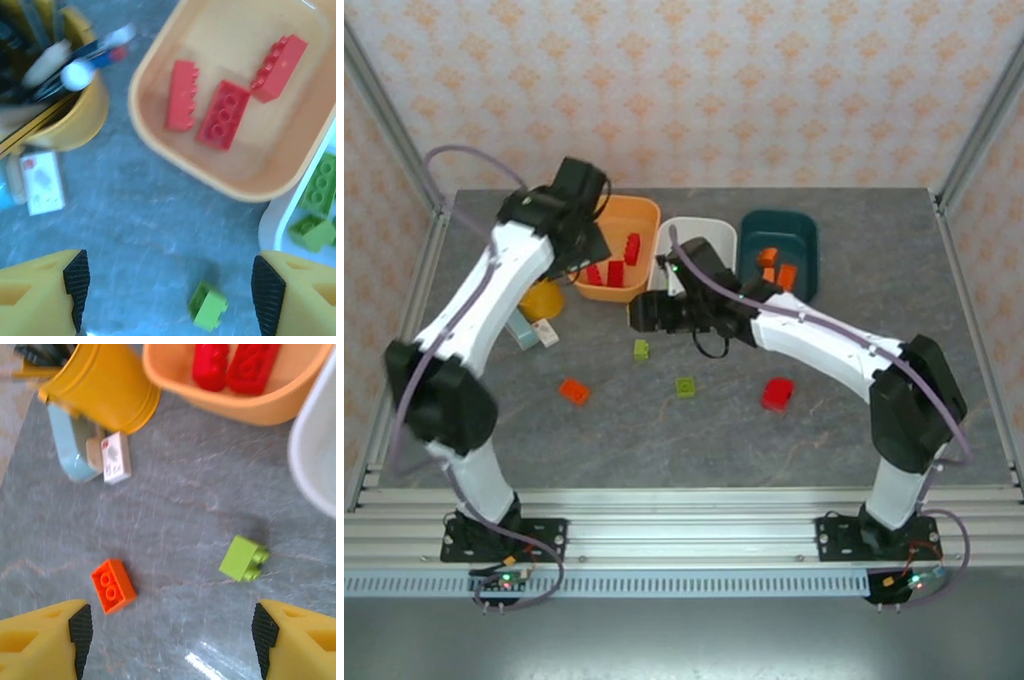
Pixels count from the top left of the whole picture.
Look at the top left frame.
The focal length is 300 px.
> Relative to the gripper, how far over to the left or right is the yellow cup at (83, 112)?
left: 6.0 cm
> Is the orange tub at (246, 17) at a distance of less than 59 cm from the tips of the gripper fingers? (yes/no)
yes
> I need the approach-axis distance from the fingertips to the small card at (43, 182).
16.6 cm
> For the small card at (43, 182), what's the left/right correction for the gripper?
left: 11.8 cm
